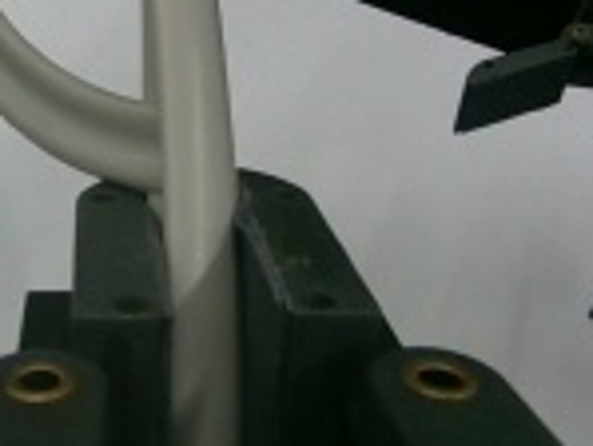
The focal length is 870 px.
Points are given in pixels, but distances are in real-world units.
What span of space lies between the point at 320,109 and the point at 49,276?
0.190 meters

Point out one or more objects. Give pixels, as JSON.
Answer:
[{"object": "grey bar", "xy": [177, 105]}]

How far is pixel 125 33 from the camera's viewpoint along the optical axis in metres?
0.485

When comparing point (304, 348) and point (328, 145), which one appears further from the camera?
point (328, 145)

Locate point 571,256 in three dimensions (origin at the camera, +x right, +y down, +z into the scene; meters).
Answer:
(0.131, 0.016, 0.463)

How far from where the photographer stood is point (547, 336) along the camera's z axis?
426 mm

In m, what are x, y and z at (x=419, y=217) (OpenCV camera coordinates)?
(0.059, -0.004, 0.454)

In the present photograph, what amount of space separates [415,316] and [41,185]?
0.183 metres

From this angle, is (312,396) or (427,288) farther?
(427,288)

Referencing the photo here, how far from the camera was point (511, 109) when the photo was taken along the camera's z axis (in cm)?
30.9

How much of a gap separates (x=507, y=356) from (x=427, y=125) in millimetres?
146

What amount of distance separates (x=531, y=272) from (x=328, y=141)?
118 millimetres

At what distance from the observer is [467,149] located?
49.7cm

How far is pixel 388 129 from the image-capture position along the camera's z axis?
1.611 feet

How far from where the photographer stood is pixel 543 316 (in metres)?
0.432

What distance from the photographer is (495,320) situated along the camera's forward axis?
42.3 centimetres

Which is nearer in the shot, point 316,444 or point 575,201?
point 316,444

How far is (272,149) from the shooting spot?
45.6cm
